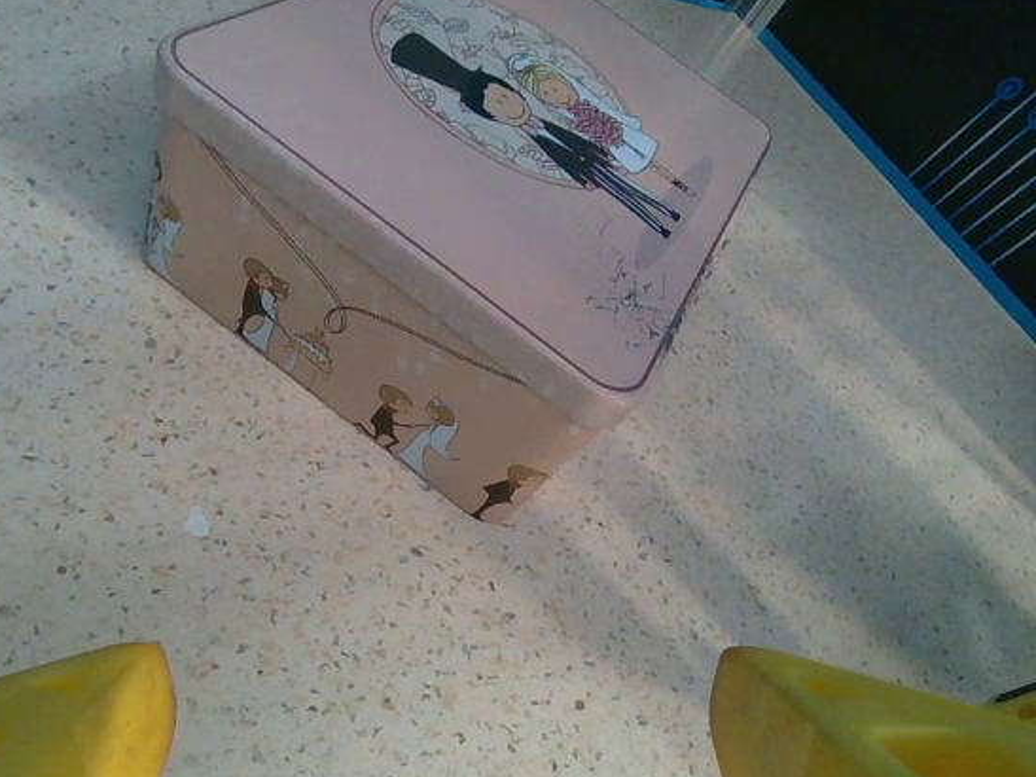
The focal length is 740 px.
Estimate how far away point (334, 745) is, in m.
0.209
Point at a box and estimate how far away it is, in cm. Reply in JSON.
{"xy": [451, 190], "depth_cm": 23.1}
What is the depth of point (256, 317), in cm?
26.2
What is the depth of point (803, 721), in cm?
7.2
